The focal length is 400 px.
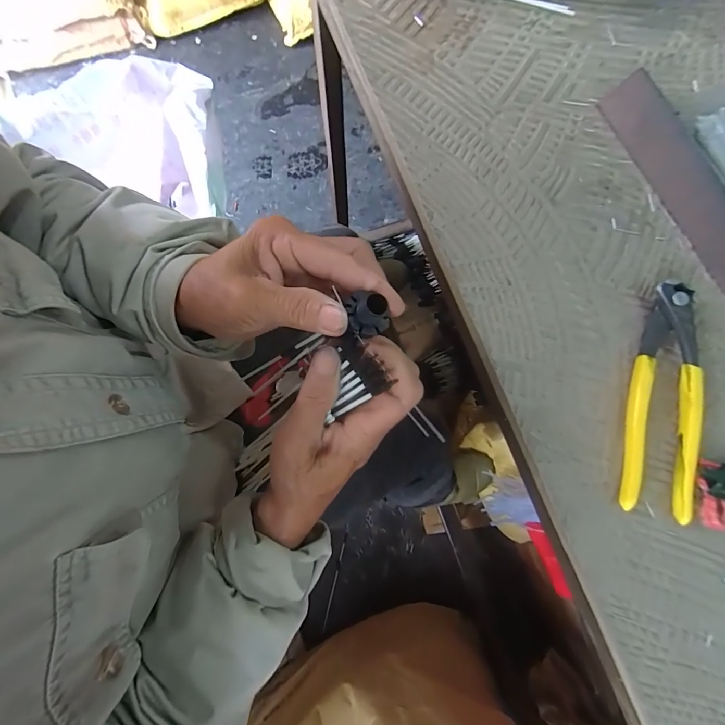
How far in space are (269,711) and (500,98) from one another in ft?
3.53

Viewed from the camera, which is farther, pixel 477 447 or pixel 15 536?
pixel 477 447

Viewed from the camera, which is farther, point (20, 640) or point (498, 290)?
point (498, 290)

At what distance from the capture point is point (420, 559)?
101.0 centimetres

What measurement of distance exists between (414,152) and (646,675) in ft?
1.29

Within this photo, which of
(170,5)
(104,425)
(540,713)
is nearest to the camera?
(104,425)

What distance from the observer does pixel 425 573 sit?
1.00m

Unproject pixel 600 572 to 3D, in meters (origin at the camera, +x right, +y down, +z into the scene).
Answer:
(0.156, 0.137, 0.258)

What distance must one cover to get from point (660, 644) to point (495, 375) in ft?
0.64

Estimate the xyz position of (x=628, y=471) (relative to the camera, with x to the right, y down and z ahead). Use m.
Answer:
(0.181, 0.074, 0.270)

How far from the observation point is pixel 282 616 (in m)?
0.25

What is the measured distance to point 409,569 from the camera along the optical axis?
1.01m

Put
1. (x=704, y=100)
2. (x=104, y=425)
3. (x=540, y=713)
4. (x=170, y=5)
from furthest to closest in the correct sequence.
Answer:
(x=170, y=5), (x=540, y=713), (x=704, y=100), (x=104, y=425)

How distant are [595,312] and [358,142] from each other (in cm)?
122.7

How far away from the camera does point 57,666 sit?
0.513 ft

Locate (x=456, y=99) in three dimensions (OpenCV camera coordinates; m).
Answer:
(0.078, -0.218, 0.329)

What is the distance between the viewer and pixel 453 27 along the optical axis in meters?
0.34

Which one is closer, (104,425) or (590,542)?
(104,425)

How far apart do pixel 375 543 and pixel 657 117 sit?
3.247 ft

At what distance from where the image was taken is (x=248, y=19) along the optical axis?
138.7 cm

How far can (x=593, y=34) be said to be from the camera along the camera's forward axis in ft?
1.15

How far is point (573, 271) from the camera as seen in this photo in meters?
0.30

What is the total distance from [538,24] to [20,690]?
1.772ft
